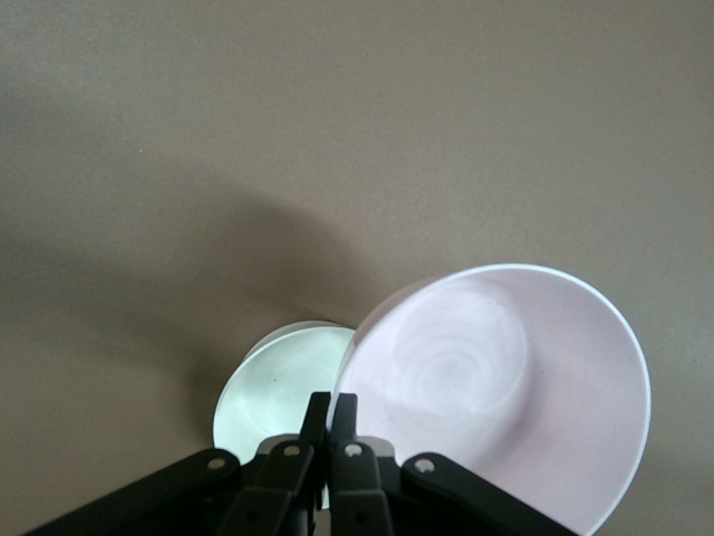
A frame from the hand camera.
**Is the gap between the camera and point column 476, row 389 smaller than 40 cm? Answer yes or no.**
Yes.

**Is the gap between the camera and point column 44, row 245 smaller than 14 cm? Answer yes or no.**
No.

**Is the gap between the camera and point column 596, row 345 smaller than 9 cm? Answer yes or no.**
No.

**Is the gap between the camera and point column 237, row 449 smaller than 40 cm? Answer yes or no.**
Yes.

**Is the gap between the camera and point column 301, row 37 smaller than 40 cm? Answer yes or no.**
Yes.

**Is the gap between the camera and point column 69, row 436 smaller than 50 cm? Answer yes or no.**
Yes.

